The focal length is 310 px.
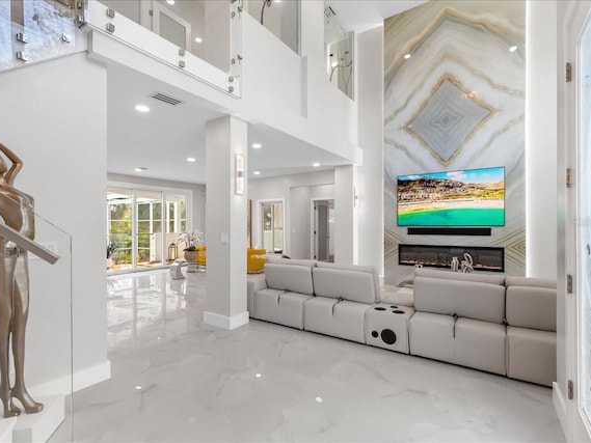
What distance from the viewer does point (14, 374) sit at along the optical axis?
199cm

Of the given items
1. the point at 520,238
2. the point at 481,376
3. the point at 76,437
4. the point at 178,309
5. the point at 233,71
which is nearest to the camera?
the point at 76,437

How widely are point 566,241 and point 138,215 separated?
9286 mm

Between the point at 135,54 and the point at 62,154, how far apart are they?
1149 millimetres

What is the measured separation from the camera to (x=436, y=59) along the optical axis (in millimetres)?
6409

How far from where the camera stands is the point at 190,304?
5.04 metres

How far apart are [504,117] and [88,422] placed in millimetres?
7202

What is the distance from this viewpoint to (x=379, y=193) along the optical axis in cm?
719

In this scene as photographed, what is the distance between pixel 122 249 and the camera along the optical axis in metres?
8.48

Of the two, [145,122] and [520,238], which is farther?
[520,238]

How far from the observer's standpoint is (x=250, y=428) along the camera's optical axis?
200 cm

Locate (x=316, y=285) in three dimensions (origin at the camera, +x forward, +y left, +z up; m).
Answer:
(3.83, -0.25, -0.79)

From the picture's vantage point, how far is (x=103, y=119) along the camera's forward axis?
2680mm

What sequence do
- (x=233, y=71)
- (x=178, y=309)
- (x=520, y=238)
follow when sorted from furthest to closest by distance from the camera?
(x=520, y=238) → (x=178, y=309) → (x=233, y=71)

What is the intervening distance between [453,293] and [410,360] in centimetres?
76

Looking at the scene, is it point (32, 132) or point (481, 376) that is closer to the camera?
point (32, 132)

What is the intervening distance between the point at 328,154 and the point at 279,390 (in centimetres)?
476

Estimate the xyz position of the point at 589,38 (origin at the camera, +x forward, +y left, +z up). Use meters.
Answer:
(1.62, -1.51, 0.94)

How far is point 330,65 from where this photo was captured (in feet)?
20.8

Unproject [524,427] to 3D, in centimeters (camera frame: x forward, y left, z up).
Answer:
(203, -148, -134)

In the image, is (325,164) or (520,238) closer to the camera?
(520,238)

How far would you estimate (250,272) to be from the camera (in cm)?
493

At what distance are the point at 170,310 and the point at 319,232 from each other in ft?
18.8
